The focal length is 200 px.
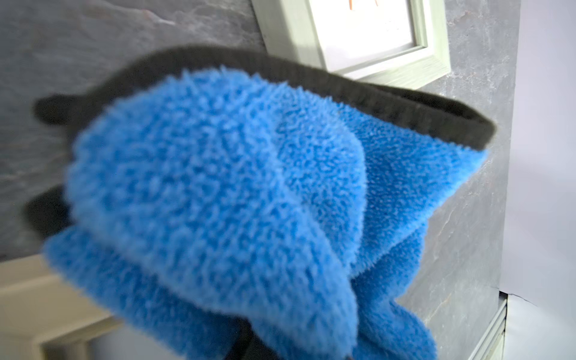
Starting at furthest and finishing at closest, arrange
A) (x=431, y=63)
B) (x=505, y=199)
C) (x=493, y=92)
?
(x=505, y=199), (x=493, y=92), (x=431, y=63)

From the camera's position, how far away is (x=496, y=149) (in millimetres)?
300

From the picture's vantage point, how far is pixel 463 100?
0.22 m

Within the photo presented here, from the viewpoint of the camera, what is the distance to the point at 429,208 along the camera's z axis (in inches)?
2.54

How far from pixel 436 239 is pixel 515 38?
335 millimetres

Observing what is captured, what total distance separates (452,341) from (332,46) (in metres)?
0.36

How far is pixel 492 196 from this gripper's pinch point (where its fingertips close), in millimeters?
376

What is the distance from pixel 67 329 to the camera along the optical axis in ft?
0.22

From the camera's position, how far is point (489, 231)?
0.31 m

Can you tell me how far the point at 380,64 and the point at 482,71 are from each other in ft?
0.72

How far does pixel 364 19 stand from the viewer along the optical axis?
123 millimetres

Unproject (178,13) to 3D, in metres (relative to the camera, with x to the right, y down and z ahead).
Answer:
(-0.042, -0.059, 0.077)

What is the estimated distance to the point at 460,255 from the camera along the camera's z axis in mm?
253

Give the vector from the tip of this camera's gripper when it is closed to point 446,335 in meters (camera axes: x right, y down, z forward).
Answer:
(0.198, 0.136, 0.158)

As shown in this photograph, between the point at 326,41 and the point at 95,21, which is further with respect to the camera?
the point at 326,41

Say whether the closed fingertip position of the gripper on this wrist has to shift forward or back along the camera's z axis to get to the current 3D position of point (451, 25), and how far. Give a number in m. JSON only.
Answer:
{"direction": "forward", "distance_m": 0.098}

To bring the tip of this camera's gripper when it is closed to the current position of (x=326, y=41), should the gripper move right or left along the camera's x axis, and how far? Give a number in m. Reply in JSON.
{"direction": "right", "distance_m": 0.020}

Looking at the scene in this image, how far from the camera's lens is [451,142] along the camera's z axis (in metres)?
0.06

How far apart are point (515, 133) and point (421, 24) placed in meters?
0.35

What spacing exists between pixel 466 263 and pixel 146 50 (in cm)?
38.1

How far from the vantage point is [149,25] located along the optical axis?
0.07 metres

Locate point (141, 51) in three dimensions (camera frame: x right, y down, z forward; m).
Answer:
(-0.053, -0.042, 0.072)

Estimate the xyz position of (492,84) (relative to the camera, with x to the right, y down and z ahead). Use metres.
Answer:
(0.270, -0.115, 0.268)

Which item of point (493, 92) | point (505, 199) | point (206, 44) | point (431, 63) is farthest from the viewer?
point (505, 199)

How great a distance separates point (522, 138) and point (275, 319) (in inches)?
20.09

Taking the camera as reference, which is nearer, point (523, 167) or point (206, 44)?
point (206, 44)

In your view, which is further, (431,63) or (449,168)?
(431,63)
